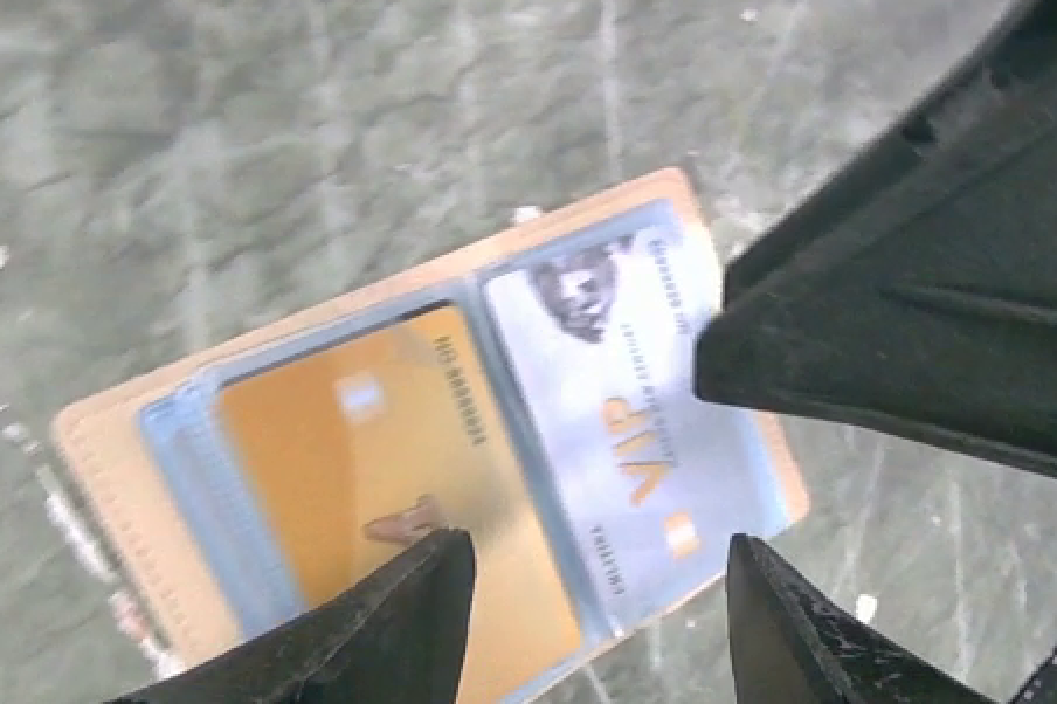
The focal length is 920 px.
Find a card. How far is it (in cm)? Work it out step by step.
Position in the image: (660, 471)
Edge pixels: (581, 233), (710, 579)
Size in pixels = √((710 - 581)² + (579 - 233)²) = 369 px
Physical size ≈ 9.9 cm
Depth = focal length · physical size / size in pixels = 920 · 9.9 / 369 = 24.7 cm
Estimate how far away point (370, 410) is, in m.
0.201
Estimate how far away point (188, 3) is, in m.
0.180
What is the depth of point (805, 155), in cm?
27.3
